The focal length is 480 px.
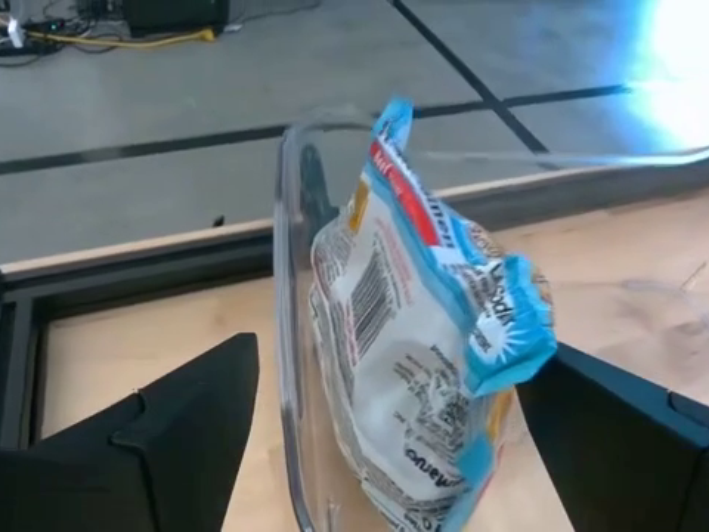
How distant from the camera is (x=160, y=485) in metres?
0.06

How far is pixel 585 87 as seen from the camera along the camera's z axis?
247.2cm

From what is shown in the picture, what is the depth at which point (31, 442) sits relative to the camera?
0.631 feet

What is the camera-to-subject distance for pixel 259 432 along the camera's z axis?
20.9 centimetres

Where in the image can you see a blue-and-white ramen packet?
(429, 318)

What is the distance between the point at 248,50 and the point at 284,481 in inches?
103.43

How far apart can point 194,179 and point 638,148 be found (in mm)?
1901

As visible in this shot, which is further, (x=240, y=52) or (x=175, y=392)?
(x=240, y=52)

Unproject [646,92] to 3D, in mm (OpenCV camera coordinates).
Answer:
(1524, -907, 2495)

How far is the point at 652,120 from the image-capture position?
7.545 ft

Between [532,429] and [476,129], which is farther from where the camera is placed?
[476,129]

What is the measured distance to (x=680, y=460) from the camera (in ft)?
0.20

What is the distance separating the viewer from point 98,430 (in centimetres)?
6.1

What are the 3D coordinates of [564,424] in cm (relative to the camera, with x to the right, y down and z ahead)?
(3.8, 2.9, 8.6)

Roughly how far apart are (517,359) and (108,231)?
1.71 m

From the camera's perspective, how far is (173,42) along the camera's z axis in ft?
8.16

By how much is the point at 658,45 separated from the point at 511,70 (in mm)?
1134

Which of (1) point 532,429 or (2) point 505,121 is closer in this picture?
(1) point 532,429
